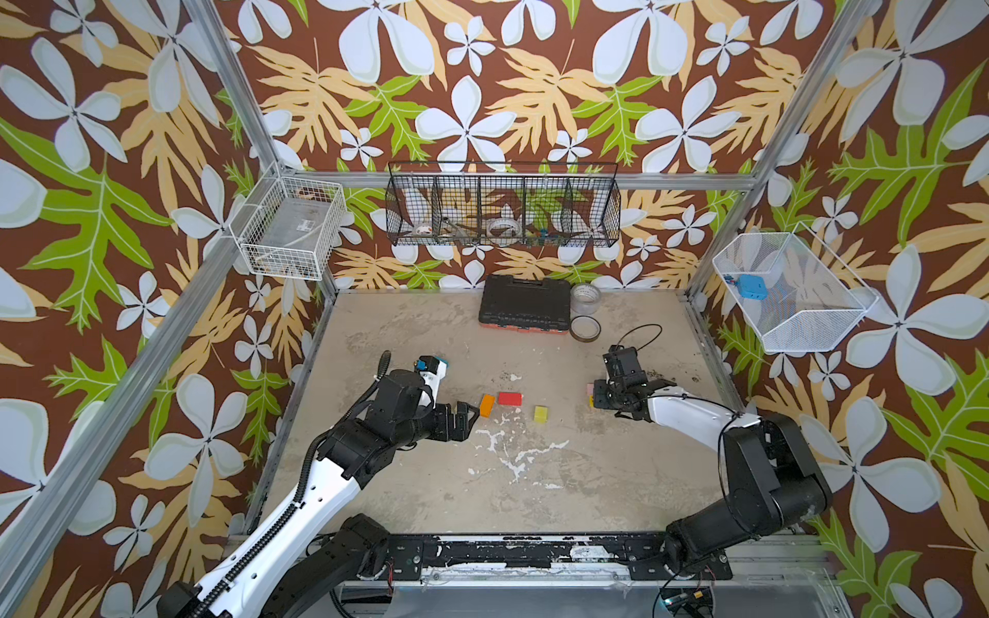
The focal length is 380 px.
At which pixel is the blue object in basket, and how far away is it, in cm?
(751, 286), 87.3 cm
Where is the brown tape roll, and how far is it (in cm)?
(583, 328), 112.0 cm
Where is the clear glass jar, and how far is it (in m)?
(584, 298), 1.202 m
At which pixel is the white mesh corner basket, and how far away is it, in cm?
(796, 297), 83.1 cm
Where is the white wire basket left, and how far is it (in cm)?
(289, 226), 87.7 cm
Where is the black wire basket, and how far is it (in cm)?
(448, 203), 99.1 cm
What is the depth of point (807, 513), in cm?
45.2
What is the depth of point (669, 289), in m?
1.276
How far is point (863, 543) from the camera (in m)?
0.678
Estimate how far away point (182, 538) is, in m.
0.659
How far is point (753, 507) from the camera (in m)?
0.462
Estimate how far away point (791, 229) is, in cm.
84.6
